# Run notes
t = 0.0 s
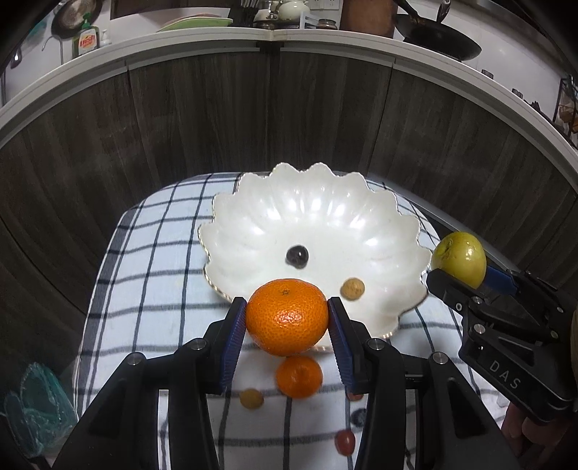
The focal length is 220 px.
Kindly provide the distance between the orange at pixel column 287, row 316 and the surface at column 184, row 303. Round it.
approximately 8 inches
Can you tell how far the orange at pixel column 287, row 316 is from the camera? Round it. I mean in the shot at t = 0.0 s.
approximately 4 inches
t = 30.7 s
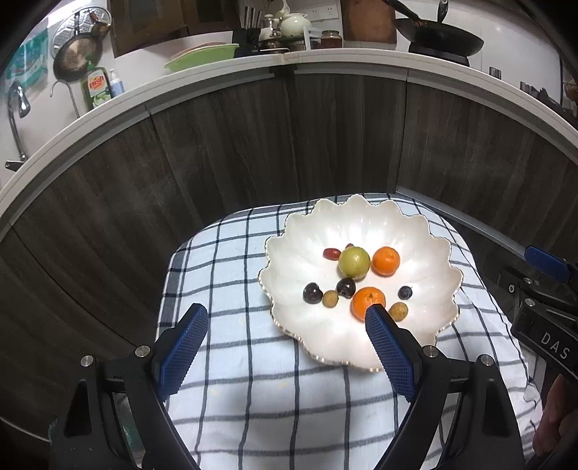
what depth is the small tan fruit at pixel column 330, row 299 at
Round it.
approximately 12 inches
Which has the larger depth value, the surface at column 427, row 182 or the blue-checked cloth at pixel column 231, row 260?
the surface at column 427, row 182
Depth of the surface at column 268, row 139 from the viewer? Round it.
approximately 25 inches
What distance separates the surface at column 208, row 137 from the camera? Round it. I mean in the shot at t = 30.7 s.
approximately 19 inches
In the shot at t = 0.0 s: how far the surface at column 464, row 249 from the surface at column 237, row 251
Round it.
approximately 10 inches
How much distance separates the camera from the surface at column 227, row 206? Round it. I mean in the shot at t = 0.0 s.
approximately 11 inches
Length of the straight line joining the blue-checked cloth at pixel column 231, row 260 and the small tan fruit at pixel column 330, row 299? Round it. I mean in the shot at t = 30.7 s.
approximately 7 inches
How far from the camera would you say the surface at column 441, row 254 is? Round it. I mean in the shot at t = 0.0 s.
approximately 5 inches
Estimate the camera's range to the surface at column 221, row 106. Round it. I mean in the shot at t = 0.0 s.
approximately 20 inches
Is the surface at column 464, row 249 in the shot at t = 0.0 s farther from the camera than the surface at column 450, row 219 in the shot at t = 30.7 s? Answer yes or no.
no
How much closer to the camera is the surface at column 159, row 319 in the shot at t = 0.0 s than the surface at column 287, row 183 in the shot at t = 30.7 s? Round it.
23 inches
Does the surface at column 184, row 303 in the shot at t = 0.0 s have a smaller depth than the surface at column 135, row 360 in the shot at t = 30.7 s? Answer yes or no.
no
